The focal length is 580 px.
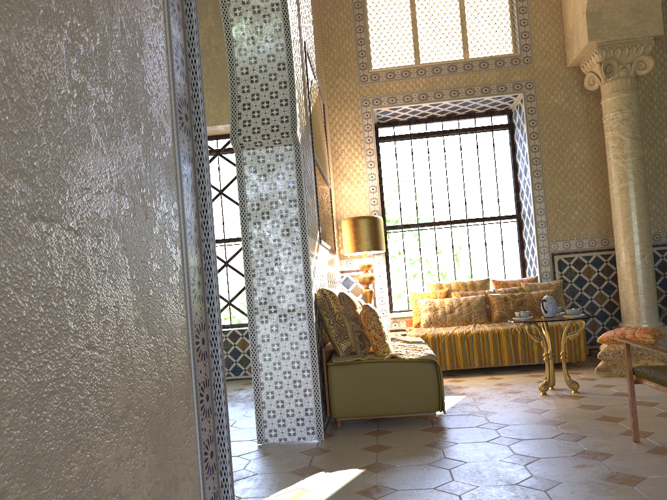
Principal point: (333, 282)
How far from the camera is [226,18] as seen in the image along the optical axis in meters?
6.00

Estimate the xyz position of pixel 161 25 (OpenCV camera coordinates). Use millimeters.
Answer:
(-668, -1001, 2245)

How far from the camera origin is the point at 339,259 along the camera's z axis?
421 inches

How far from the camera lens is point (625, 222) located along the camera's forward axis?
974 centimetres

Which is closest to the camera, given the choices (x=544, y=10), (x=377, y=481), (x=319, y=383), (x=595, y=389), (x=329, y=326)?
(x=377, y=481)

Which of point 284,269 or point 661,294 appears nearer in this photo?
point 284,269

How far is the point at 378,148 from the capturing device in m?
11.9

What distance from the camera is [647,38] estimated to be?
9.58 m

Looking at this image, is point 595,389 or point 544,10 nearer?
point 595,389

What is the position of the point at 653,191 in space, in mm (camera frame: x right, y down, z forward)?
(5848, -1665, 10535)

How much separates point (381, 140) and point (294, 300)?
685cm

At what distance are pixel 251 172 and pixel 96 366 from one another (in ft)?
15.6

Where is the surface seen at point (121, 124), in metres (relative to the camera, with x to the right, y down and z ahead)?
(-0.66, -0.50, 1.81)

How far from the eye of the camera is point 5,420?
1.15 m

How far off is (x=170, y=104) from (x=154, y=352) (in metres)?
1.00

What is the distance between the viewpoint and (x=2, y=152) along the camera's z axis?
1.21 m

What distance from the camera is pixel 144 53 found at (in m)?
2.04

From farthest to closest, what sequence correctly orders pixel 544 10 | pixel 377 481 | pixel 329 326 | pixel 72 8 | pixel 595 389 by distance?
pixel 544 10
pixel 595 389
pixel 329 326
pixel 377 481
pixel 72 8

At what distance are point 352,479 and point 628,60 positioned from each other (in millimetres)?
8745

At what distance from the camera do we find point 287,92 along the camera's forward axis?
6022 mm

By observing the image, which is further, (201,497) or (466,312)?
(466,312)

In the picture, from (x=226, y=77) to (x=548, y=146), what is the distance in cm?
628

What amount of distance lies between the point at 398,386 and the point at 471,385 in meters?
2.70
